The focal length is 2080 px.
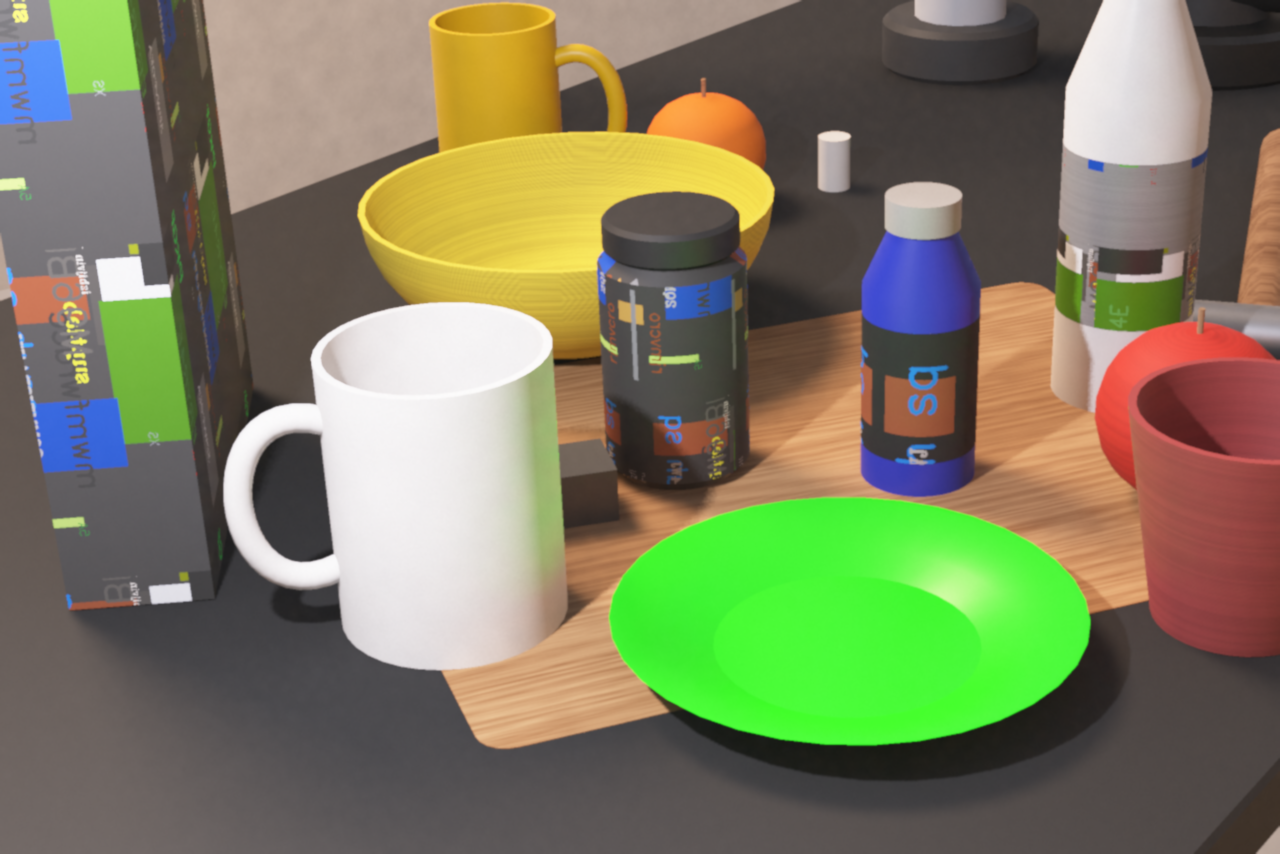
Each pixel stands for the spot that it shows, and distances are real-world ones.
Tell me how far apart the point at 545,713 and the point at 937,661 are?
139 mm

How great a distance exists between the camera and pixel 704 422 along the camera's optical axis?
84.4 cm

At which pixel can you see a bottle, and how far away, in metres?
[920,347], 0.819 metres

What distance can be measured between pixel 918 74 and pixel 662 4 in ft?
8.92

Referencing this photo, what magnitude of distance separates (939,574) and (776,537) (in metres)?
0.06

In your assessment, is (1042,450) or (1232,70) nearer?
(1042,450)

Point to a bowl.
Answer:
(538,220)

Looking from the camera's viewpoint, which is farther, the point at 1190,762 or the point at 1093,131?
the point at 1093,131

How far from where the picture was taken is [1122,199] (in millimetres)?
867

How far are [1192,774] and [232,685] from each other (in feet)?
1.09

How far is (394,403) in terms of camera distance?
69.9cm

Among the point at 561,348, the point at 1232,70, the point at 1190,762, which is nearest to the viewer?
the point at 1190,762

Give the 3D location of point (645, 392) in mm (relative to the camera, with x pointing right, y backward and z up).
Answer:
(2, -839, 14)

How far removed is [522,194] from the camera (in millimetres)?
1086

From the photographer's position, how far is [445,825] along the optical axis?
2.169ft

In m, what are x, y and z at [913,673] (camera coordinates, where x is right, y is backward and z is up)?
(0.095, -0.722, -0.086)

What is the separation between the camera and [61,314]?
0.74 m

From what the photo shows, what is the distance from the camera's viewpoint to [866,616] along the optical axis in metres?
0.76

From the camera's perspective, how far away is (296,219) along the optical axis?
46.45 inches
